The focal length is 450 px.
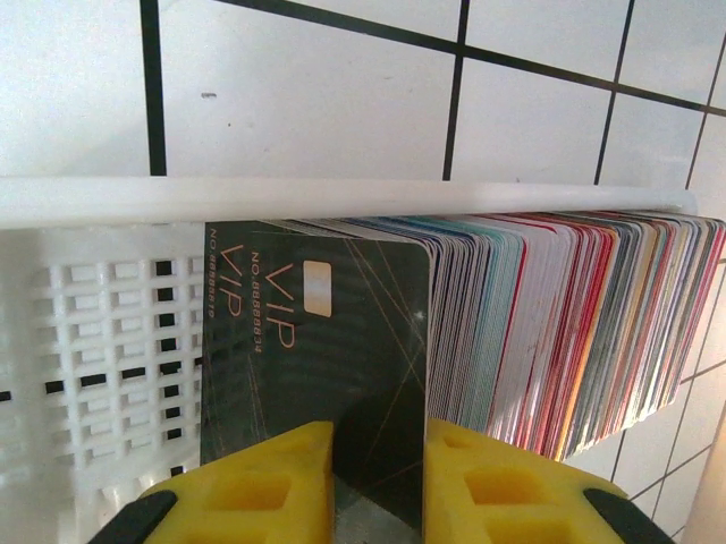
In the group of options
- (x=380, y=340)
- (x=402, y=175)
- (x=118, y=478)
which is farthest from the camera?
(x=402, y=175)

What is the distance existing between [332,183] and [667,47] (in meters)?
0.224

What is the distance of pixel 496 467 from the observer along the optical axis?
0.070 metres

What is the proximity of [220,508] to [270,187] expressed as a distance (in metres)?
0.057

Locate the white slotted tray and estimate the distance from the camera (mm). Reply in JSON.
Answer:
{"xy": [102, 328], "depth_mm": 117}

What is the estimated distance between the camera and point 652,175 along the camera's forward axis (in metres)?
0.248

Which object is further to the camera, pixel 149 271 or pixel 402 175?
pixel 402 175

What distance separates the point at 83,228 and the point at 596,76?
0.210 meters

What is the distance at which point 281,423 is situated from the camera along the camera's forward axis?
9.9 centimetres

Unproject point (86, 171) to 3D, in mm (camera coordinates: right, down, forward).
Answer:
(-66, -25, 106)

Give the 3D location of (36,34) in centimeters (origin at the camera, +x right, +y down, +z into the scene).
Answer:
(-7.0, -5.2, 9.5)

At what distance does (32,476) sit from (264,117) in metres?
0.115

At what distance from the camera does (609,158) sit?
0.222 metres

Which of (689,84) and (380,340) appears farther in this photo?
(689,84)

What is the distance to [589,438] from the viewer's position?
0.540 ft

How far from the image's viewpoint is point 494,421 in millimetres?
126

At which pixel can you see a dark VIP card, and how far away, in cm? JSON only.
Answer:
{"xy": [318, 340], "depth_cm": 8.8}

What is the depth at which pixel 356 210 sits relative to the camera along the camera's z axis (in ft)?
0.333

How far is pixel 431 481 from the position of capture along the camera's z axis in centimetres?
6.6

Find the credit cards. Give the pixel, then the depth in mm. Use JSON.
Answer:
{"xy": [567, 328], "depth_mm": 135}
